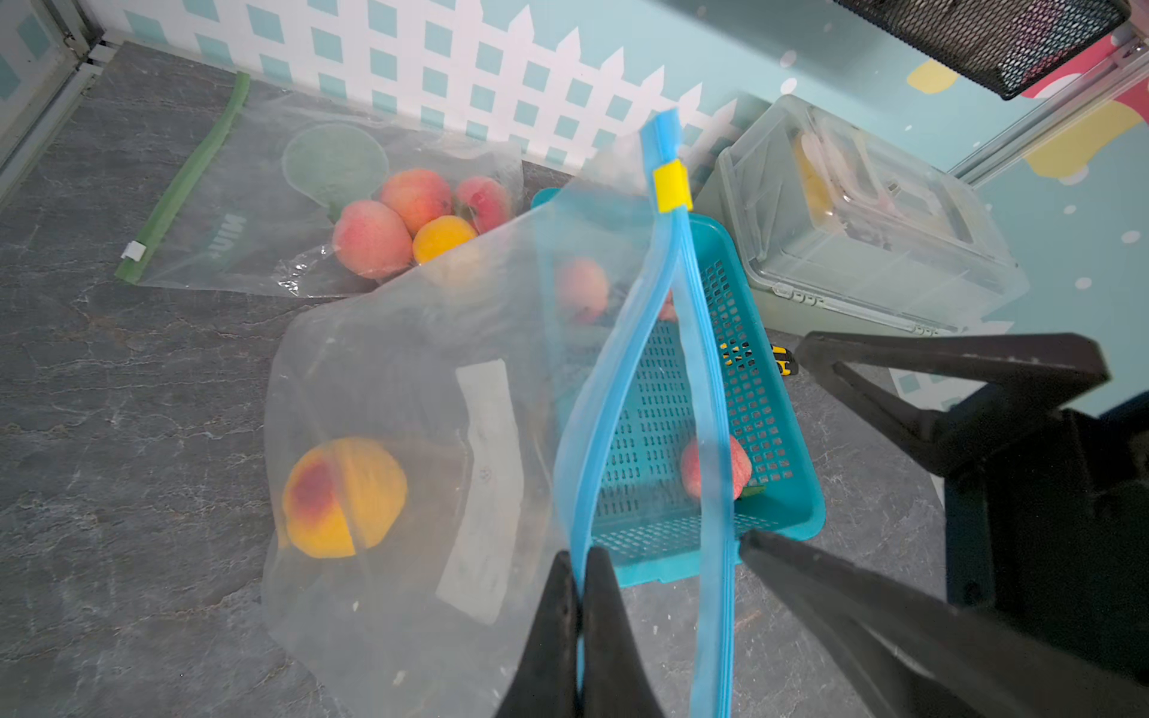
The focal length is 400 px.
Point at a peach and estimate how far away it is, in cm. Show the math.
Pixel: (368, 237)
Endpoints: (336, 256), (403, 223)
Apparent size = √((403 - 336)² + (256 - 223)²) = 75 px
Actual size ≈ 6.7 cm
Depth = focal length · actual size / apparent size = 400 · 6.7 / 75 = 35.7 cm
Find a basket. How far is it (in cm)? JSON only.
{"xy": [780, 504], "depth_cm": 40.8}
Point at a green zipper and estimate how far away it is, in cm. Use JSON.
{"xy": [149, 237], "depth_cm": 35.2}
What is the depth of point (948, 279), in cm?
52.7
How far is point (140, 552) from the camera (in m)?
0.28
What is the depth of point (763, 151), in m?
0.52
